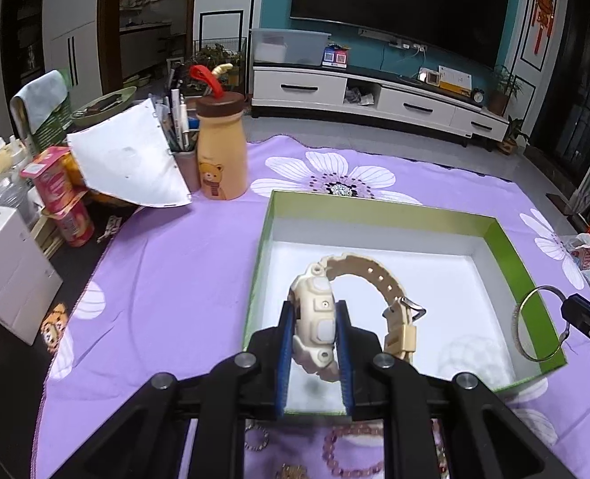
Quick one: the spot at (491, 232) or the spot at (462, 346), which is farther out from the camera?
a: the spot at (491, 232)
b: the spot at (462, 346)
a
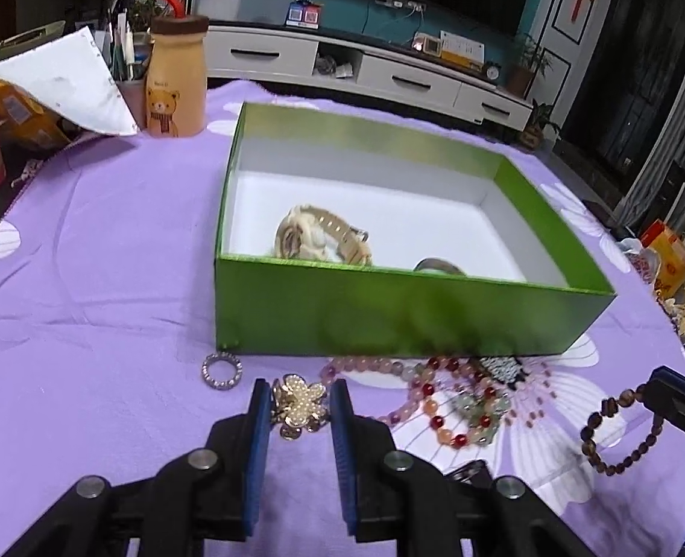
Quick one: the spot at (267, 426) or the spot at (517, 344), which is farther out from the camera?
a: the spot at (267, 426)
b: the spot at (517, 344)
b
